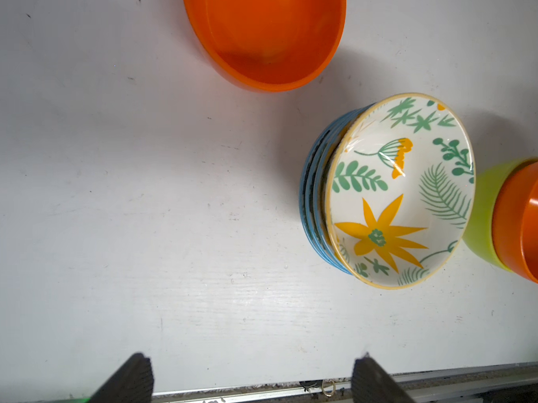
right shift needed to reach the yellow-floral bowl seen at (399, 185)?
Yes

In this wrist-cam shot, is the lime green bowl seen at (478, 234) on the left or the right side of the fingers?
Right

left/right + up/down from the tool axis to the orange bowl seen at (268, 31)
Right 1.1 centimetres, then up 11.7 centimetres

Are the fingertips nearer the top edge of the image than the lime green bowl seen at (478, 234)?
No

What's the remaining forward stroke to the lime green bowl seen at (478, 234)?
17.0 centimetres

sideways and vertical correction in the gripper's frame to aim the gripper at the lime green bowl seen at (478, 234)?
Right 22.7 centimetres, then down 4.8 centimetres

